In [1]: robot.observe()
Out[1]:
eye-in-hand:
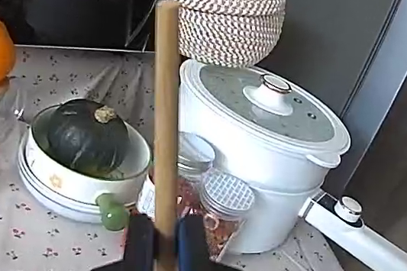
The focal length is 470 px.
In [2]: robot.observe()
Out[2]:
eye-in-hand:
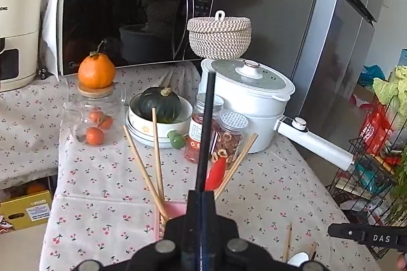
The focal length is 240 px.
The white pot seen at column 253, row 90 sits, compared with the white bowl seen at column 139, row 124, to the right in the photo.
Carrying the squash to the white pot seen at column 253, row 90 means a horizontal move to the right in the frame.
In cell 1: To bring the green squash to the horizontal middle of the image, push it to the right.
